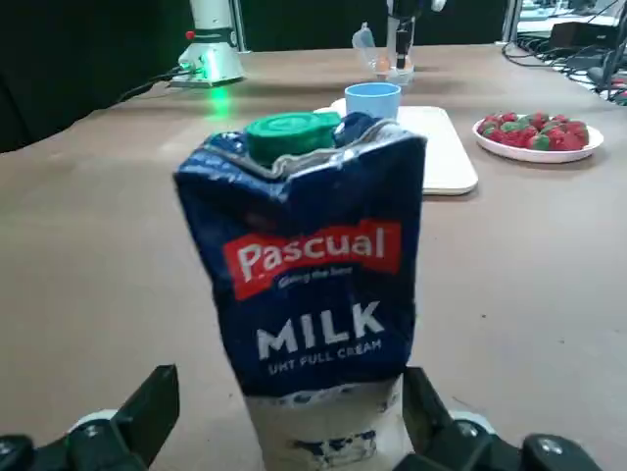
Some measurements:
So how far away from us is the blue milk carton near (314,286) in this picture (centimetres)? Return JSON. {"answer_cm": 11.5}
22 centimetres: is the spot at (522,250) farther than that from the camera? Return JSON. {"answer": true}
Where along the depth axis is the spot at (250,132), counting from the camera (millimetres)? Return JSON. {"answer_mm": 125}
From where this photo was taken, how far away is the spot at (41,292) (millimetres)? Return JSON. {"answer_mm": 367}
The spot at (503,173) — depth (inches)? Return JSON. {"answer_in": 20.9}
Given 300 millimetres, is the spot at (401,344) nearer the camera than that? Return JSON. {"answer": true}
